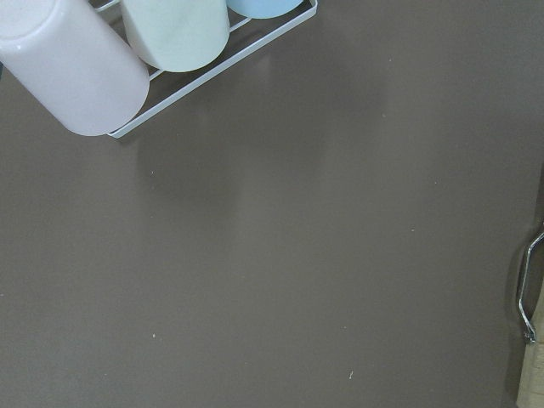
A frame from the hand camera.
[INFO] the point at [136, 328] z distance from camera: 14.6 in.
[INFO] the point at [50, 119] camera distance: 14.8 in.
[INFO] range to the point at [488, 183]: 14.4 in.
